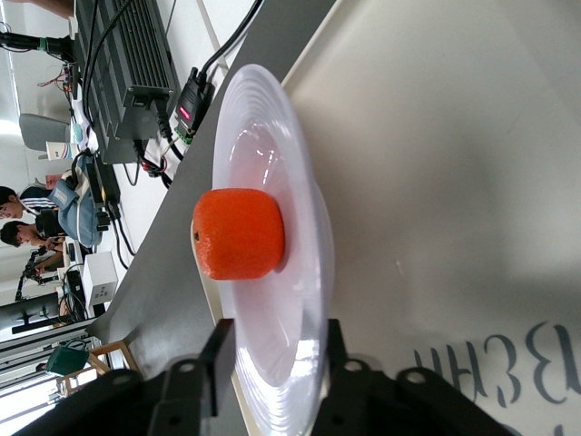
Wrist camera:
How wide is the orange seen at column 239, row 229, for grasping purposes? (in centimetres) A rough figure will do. 5 centimetres.
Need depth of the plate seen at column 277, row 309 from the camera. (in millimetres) 237 millimetres.
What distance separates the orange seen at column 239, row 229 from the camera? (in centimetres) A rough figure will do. 20 centimetres.
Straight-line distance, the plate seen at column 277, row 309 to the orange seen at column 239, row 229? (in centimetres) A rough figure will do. 7 centimetres.
